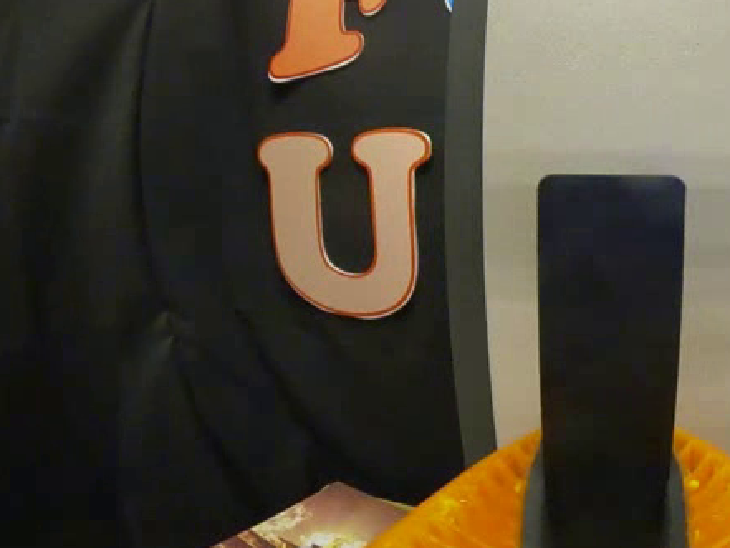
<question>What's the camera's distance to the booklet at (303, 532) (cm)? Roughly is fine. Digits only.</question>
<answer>55</answer>
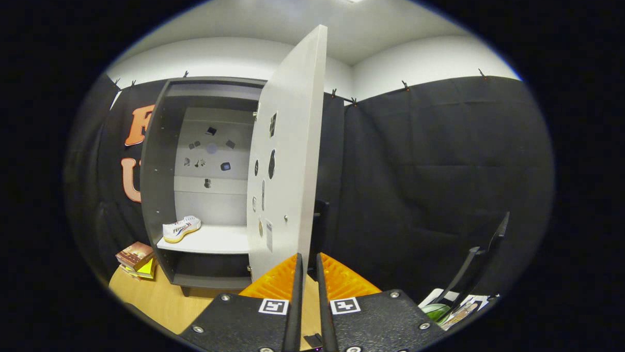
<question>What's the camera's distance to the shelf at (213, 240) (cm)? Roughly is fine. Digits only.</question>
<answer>46</answer>
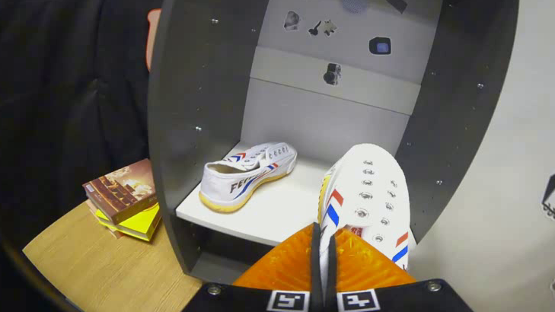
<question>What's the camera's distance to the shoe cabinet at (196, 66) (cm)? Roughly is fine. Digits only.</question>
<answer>27</answer>
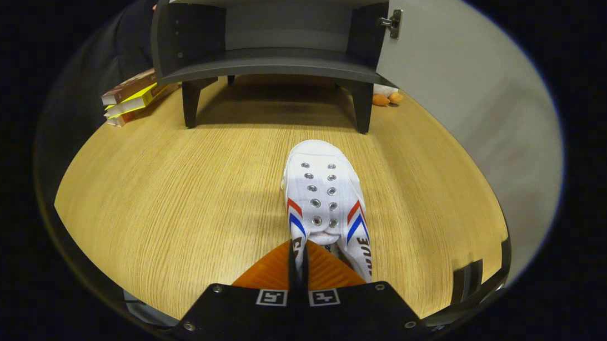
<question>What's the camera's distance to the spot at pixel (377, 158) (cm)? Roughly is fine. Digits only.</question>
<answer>27</answer>
